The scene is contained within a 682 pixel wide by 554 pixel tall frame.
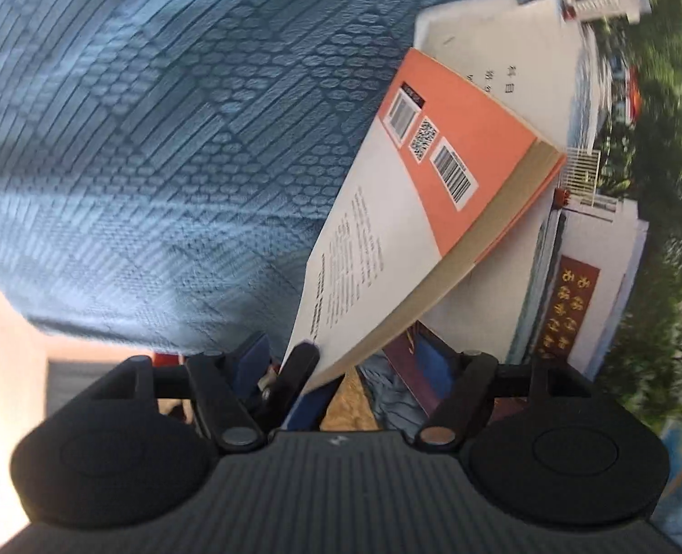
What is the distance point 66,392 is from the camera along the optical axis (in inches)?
80.89

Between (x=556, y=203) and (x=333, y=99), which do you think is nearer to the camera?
(x=556, y=203)

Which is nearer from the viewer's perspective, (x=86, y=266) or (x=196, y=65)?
(x=196, y=65)

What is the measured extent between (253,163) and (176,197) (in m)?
0.07

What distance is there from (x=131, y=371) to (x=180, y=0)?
191 mm

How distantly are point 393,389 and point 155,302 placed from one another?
0.33 m

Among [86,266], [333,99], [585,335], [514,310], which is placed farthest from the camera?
[86,266]

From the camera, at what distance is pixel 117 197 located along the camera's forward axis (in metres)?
0.22

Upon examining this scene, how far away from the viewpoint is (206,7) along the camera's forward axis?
13.5cm

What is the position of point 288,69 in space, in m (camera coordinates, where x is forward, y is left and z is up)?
(0.179, 0.033, 0.128)

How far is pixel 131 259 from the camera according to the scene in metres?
0.33

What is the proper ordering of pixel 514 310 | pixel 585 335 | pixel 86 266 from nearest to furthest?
pixel 585 335, pixel 514 310, pixel 86 266

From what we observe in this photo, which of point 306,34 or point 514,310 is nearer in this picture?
point 514,310

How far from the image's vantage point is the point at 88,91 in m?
0.15

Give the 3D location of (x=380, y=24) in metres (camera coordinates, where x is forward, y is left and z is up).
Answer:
(0.165, -0.025, 0.155)

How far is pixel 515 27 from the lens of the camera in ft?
0.33

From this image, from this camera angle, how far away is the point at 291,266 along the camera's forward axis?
15.00 inches

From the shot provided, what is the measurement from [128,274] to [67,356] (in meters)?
3.03

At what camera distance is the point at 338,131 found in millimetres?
220

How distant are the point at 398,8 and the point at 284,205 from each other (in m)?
0.17

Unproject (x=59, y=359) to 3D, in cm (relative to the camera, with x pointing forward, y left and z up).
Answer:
(221.6, 255.9, -80.2)

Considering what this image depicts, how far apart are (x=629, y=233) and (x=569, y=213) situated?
0.03 metres

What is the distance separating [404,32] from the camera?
0.17 metres
